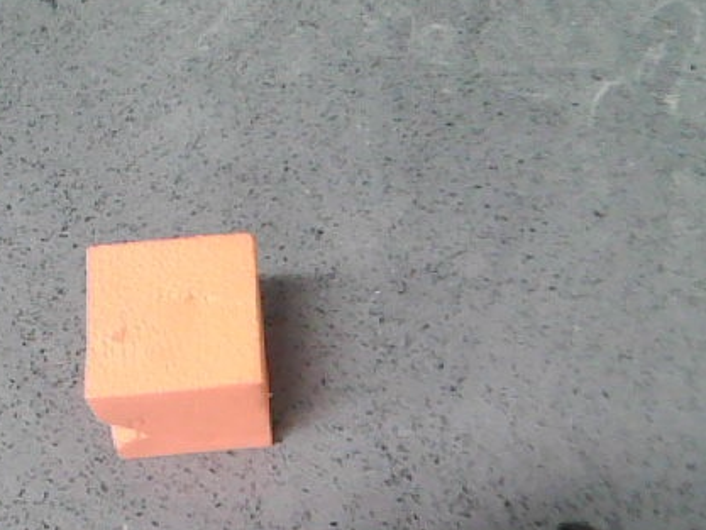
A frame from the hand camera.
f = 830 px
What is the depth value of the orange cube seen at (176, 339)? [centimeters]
That's 28 centimeters.
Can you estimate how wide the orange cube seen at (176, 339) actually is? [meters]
Close to 0.06 meters.
